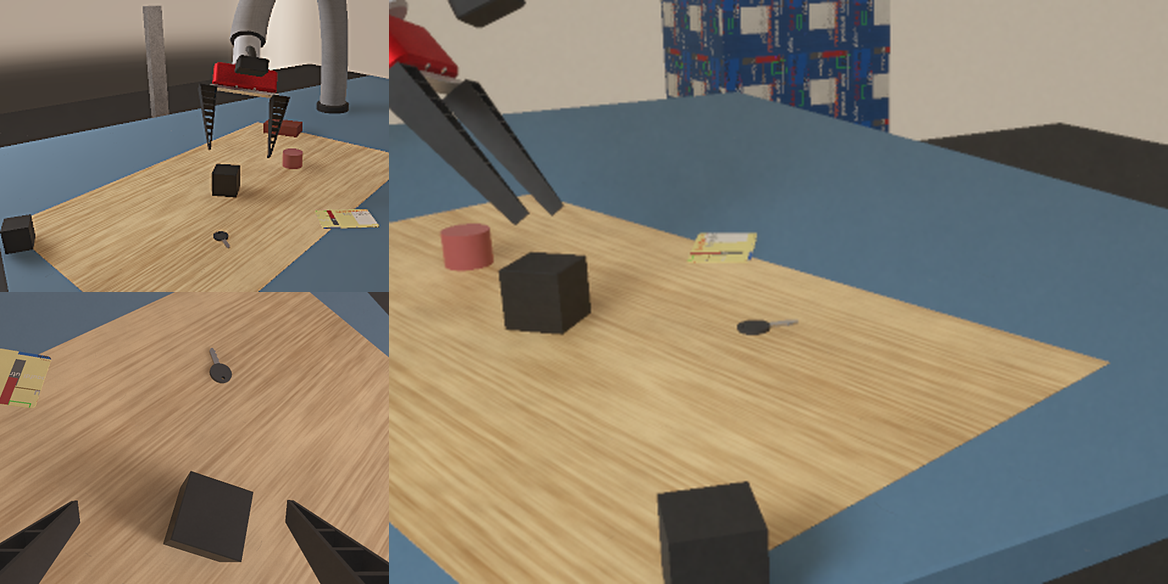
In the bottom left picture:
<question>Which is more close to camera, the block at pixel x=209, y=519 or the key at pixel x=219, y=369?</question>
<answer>the block</answer>
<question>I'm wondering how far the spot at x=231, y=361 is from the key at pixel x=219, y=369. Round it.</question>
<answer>about 2 centimetres</answer>
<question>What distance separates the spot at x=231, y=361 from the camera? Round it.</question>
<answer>about 28 centimetres</answer>
